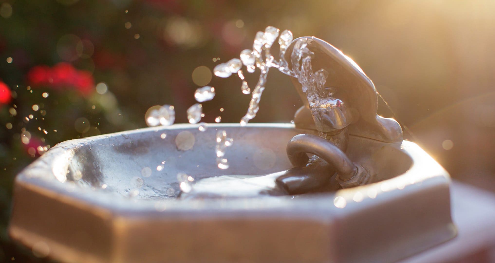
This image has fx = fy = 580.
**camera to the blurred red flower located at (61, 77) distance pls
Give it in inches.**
The camera is 26.9 in from the blurred red flower located at (61, 77).

